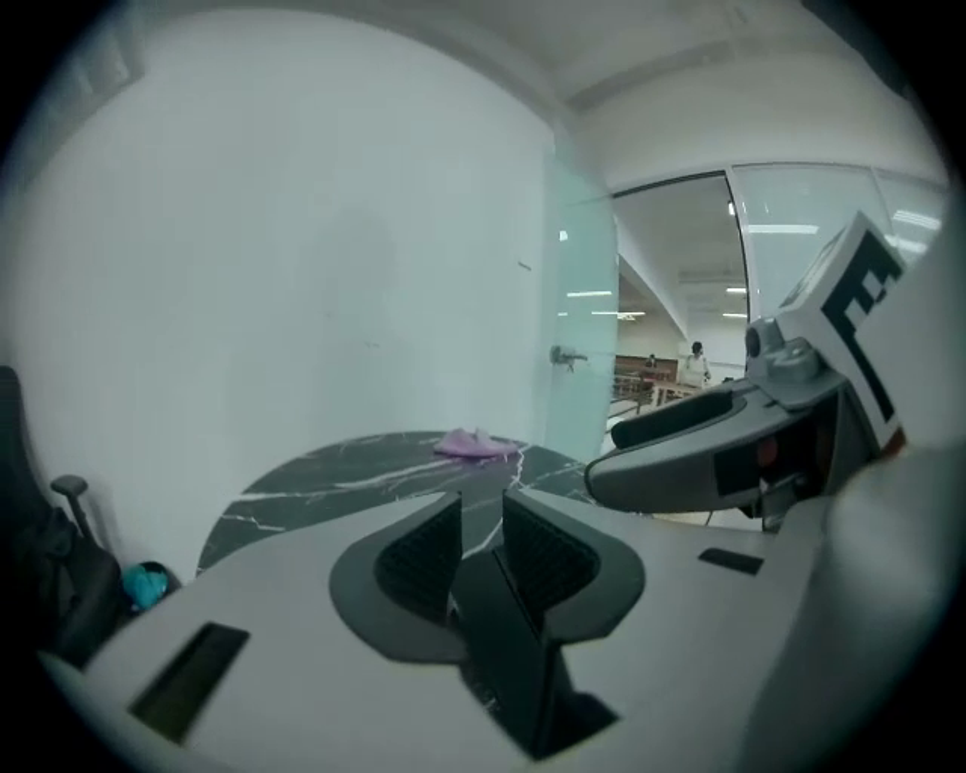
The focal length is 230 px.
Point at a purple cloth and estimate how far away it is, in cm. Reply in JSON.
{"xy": [477, 444], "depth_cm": 64.0}
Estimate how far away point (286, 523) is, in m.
0.266
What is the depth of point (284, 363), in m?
0.513
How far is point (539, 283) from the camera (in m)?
1.051
